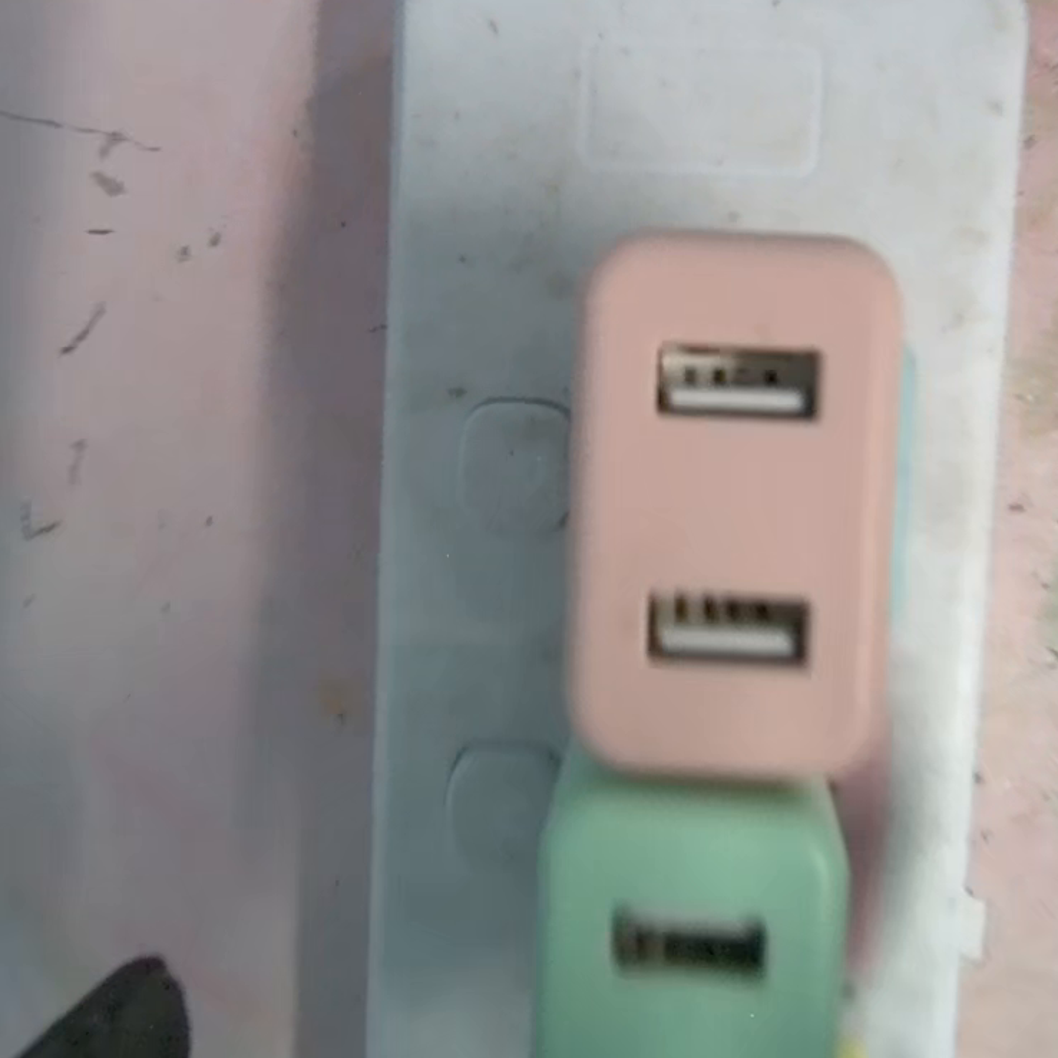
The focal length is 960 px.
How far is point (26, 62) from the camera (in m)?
0.150
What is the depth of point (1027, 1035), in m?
0.154
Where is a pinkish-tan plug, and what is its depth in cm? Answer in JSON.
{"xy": [731, 512], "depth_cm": 7.6}
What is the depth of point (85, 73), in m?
0.150
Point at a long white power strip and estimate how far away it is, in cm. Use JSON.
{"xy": [707, 93], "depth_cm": 11.6}
